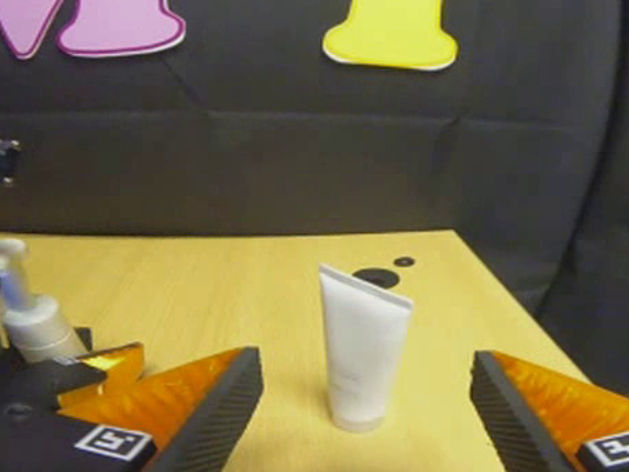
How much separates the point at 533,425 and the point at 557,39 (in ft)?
1.88

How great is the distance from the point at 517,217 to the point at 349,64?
37.5 cm

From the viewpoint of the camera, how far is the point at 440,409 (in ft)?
0.90

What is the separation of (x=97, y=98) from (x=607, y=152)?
77.3 cm

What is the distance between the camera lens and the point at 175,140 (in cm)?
48.2

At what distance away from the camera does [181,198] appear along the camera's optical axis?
52.8cm

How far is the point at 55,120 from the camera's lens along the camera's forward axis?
0.44m

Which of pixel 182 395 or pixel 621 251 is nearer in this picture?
pixel 182 395

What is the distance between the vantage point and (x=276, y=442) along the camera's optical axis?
0.800ft

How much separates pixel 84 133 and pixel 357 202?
383 millimetres

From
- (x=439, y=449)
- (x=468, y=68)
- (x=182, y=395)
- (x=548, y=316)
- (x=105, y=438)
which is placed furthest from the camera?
(x=548, y=316)

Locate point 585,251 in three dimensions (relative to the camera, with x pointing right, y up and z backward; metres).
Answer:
(0.487, -0.039, -0.640)

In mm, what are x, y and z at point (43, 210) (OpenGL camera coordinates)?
(-406, 36, -512)

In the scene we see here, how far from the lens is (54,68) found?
0.40 m

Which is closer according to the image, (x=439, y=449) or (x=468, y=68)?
(x=439, y=449)

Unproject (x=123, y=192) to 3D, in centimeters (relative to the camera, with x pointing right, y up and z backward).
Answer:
(-25.8, 6.2, -51.3)

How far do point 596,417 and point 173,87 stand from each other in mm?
503

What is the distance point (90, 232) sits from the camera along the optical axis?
1.782ft

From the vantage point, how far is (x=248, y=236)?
0.56 metres

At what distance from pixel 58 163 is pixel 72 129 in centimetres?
6.2

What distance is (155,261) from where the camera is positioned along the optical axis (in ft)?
1.56

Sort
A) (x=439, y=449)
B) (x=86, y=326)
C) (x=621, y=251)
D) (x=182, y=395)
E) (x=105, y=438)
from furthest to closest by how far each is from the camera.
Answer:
1. (x=621, y=251)
2. (x=86, y=326)
3. (x=439, y=449)
4. (x=182, y=395)
5. (x=105, y=438)

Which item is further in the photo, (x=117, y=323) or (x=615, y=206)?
(x=615, y=206)
